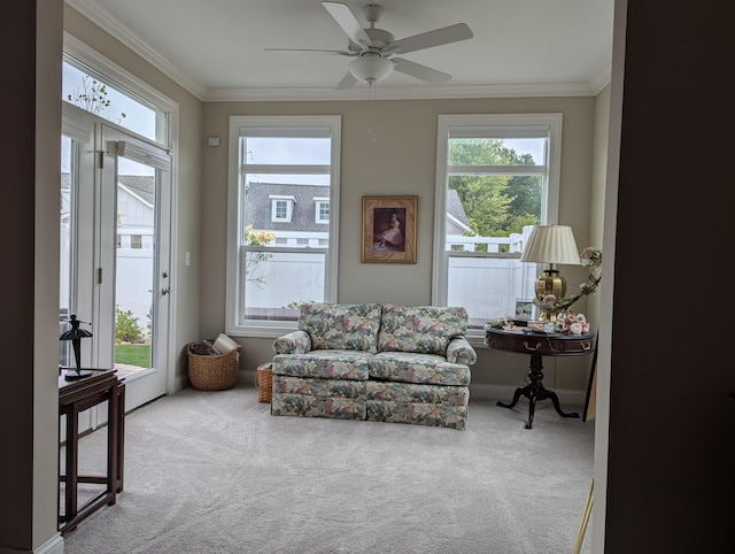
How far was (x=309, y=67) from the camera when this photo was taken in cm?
439

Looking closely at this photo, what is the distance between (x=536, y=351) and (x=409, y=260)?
1.47m

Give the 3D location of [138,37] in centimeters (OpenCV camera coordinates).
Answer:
(-163, -171, 383)

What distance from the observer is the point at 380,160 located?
16.2 ft

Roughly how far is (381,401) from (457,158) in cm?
230

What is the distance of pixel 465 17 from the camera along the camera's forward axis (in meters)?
3.45

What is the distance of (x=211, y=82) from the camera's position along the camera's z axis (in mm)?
4879

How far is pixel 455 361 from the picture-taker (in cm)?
403

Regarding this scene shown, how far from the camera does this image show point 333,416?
13.3 ft

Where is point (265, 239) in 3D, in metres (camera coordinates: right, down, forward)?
(-0.98, -0.36, 5.20)

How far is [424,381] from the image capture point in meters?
3.95

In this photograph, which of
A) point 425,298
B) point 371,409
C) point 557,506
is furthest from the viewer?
point 425,298

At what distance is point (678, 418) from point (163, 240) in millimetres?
3990

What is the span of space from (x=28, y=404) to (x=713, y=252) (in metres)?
2.33

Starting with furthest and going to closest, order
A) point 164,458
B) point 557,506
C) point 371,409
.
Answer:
point 371,409 > point 164,458 > point 557,506

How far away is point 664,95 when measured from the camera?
1.61 metres

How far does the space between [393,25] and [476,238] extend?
2014 mm

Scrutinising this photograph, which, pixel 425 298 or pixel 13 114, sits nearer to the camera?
pixel 13 114

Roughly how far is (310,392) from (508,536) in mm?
2010

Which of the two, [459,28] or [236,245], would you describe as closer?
[459,28]

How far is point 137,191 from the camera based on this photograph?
4.14 meters

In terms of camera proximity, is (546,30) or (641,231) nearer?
(641,231)

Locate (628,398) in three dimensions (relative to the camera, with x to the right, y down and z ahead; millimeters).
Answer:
(801, 371, 1649)
